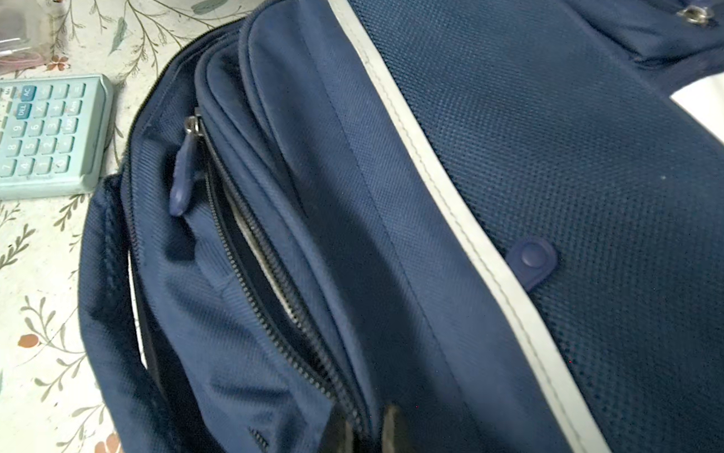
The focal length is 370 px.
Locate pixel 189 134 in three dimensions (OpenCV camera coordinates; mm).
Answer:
(-64, -32, 140)

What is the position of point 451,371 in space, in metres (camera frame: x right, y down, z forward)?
(0.025, 0.038, 0.106)

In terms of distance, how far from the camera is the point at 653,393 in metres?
0.10

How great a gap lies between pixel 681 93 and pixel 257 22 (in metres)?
0.18

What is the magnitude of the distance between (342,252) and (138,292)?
8.7 cm

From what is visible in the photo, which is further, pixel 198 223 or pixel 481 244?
pixel 198 223

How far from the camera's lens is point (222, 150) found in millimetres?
129

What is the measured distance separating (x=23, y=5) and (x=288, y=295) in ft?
1.07

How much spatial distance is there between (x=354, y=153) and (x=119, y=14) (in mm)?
277

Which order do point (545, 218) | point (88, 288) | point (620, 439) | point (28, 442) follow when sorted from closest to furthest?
point (620, 439) < point (545, 218) < point (88, 288) < point (28, 442)

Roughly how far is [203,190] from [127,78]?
197 millimetres

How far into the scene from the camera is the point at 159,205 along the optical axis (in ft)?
0.46

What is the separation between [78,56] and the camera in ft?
0.92

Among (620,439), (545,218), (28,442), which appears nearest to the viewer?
(620,439)

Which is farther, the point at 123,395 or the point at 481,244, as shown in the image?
the point at 123,395

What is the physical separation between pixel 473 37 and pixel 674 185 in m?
0.09

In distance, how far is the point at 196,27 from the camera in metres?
0.29

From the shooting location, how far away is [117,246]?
0.15 metres

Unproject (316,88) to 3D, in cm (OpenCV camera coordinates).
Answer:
(-1.8, -5.2, 14.9)

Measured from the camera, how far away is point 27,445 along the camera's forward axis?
0.20m

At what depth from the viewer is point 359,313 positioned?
107 mm

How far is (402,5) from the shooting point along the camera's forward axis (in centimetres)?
17.1

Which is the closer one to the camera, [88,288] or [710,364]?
[710,364]
